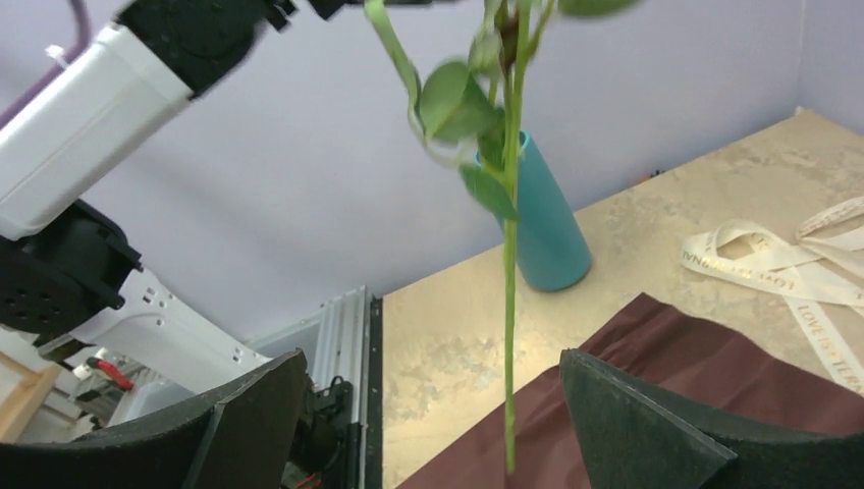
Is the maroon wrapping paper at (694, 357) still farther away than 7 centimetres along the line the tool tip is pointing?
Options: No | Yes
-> Yes
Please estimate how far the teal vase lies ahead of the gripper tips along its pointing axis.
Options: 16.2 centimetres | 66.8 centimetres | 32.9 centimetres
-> 32.9 centimetres
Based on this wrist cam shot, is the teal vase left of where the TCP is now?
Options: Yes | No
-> No
